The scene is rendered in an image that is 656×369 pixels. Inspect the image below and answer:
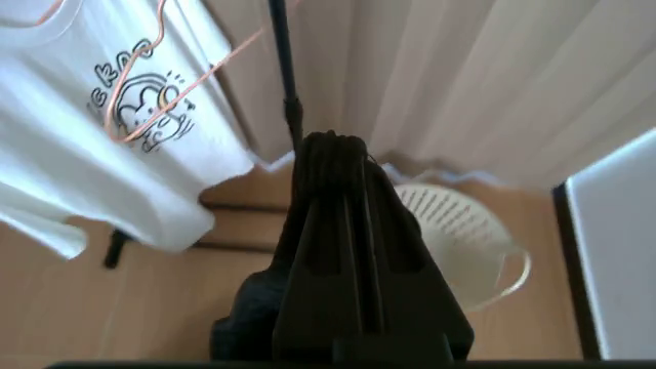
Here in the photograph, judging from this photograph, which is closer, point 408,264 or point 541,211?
point 408,264

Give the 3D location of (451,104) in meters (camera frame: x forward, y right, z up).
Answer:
(0.939, 0.353, 0.228)

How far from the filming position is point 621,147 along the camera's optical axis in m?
0.990

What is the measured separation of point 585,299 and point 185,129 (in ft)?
4.329

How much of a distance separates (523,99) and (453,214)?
42.3 cm

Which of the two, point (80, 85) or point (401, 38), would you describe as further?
point (401, 38)

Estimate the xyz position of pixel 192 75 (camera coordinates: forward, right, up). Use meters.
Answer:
(0.654, -0.264, 0.216)

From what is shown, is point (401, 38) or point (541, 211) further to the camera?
point (541, 211)

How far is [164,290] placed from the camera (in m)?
1.175

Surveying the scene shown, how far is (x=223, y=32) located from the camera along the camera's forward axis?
716mm

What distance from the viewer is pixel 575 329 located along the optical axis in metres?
1.101

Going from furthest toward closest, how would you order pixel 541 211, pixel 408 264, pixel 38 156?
pixel 541 211 > pixel 38 156 > pixel 408 264

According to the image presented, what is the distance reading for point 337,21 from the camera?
722 millimetres

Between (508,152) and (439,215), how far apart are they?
31.3cm

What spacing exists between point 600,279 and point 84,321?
168.5 centimetres

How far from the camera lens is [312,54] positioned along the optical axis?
841 millimetres

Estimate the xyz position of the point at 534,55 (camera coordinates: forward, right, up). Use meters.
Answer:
(0.731, 0.460, 0.286)

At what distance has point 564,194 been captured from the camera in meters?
1.255

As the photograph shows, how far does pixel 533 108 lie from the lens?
0.895 meters

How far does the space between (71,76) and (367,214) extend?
0.550 meters

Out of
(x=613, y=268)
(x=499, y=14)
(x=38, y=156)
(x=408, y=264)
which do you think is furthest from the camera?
(x=613, y=268)

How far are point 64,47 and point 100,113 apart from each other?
111 millimetres

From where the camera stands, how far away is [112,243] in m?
1.224
